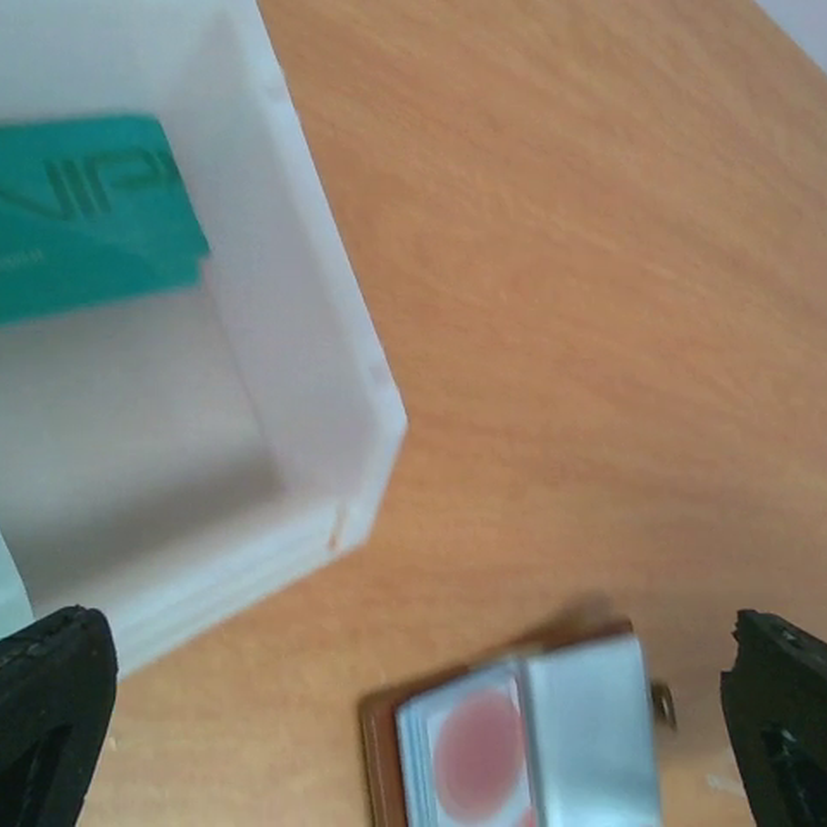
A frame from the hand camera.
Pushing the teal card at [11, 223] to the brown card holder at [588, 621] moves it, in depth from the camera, farther
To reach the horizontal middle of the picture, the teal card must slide right.
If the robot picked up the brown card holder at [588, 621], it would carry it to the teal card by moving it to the left in the frame.
